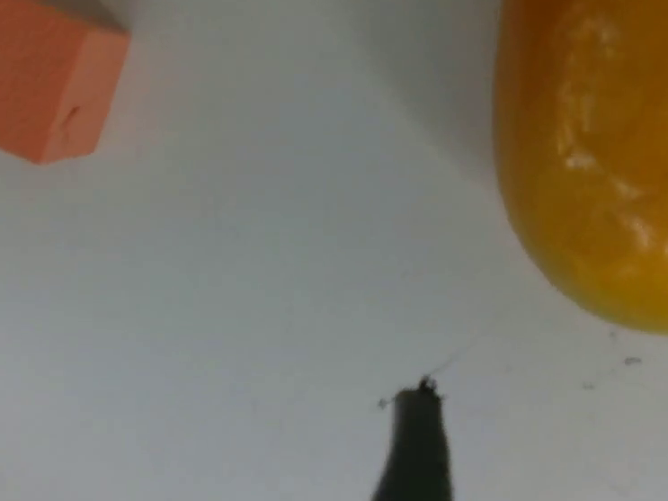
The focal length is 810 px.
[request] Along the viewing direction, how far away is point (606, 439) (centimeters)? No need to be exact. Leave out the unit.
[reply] 24
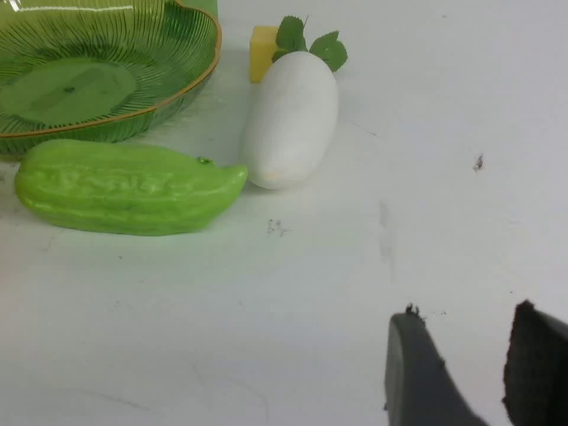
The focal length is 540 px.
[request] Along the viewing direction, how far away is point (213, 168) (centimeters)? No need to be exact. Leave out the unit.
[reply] 29
